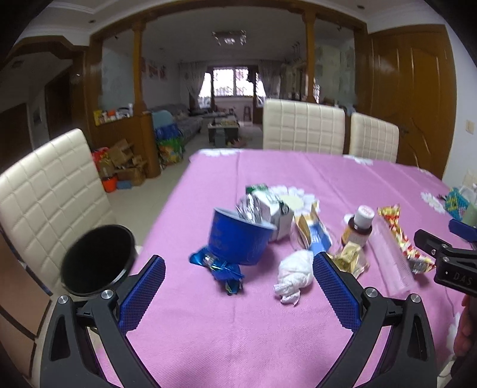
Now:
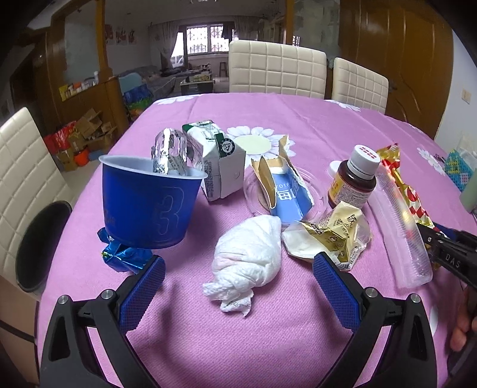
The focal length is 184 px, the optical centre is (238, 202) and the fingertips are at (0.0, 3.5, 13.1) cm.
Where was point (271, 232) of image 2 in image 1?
[308, 259]
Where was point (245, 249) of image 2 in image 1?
[297, 266]
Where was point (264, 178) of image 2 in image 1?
[303, 228]
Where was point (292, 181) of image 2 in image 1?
[319, 230]
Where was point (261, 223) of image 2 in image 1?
[303, 254]
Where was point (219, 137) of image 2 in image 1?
[281, 203]
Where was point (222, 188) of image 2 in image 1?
[278, 233]
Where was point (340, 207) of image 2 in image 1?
[348, 245]
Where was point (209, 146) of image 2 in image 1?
[274, 207]
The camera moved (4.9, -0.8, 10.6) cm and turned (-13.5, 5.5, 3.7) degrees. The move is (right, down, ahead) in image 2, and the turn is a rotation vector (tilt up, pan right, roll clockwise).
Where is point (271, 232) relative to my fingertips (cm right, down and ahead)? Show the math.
Match in image 1: (308, 259)
Lens distortion: too large to triangulate
Depth by eye ≈ 13.6 cm
Right of the camera = (x − centre x) × depth / focal length = (271 − 238) × 13.6 / 184 = 2.4 cm
Down from the camera = (y − centre y) × depth / focal length = (232 − 202) × 13.6 / 184 = 2.2 cm
Offset = (right, down, depth) − fingertips = (2.4, 2.2, 13.6) − (0.0, 3.5, 13.1) = (2.4, -1.3, 0.5) cm
Between the fingers? maybe
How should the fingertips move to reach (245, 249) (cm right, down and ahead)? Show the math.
Match in image 1: (297, 266)
Lens distortion: too large to triangulate
Depth by eye ≈ 11.6 cm
Right of the camera = (x − centre x) × depth / focal length = (245 − 238) × 11.6 / 184 = 0.4 cm
Down from the camera = (y − centre y) × depth / focal length = (249 − 202) × 11.6 / 184 = 3.0 cm
Offset = (right, down, depth) − fingertips = (0.4, 3.0, 11.6) − (0.0, 3.5, 13.1) = (0.4, -0.5, -1.5) cm
Between the fingers? yes
